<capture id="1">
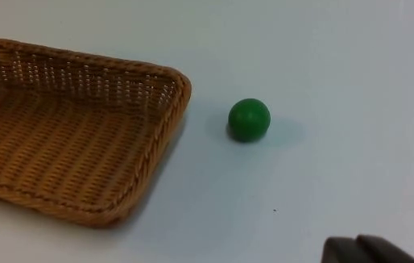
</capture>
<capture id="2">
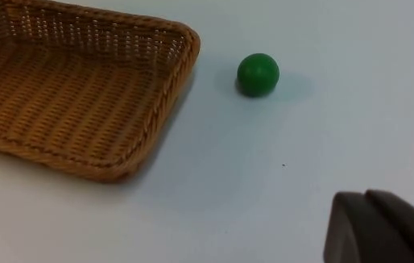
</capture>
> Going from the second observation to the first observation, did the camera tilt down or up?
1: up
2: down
1
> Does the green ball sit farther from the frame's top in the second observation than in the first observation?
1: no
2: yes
1
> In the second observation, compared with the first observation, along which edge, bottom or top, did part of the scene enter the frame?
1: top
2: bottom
2
